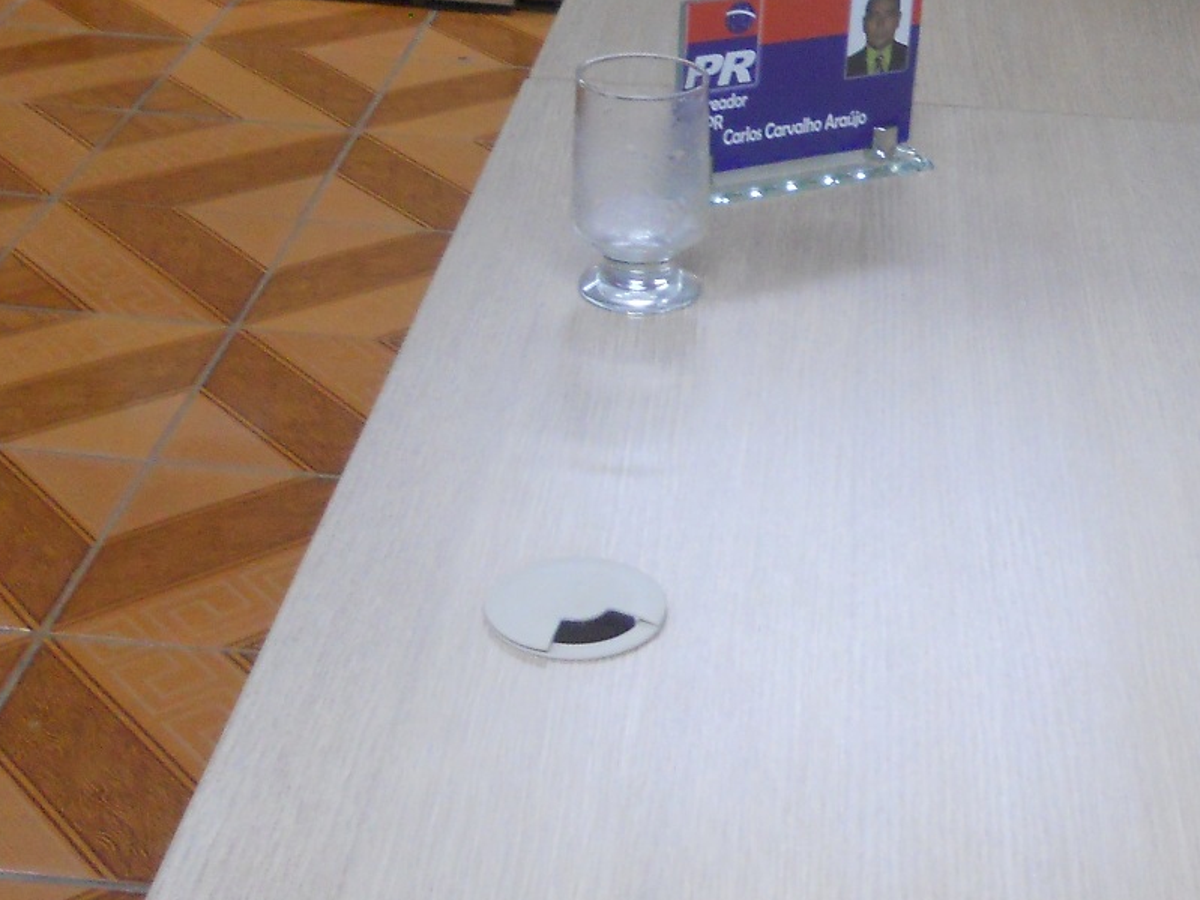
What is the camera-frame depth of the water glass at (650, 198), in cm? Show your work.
Edges: (640, 53), (640, 313)
Real size parallel to the image plane ≈ 13.8 cm
Size in the image = 313 − 53 = 260 px
Focal length ≈ 2340 px
Distance = focal length × real size / size in the image = 2340 × 13.8 / 260 = 124.2 cm
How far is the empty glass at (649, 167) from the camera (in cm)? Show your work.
Edges: (641, 53), (641, 313)
Real size parallel to the image plane ≈ 13.8 cm
Size in the image = 313 − 53 = 260 px
Distance = focal length × real size / size in the image = 2340 × 13.8 / 260 = 124.2 cm
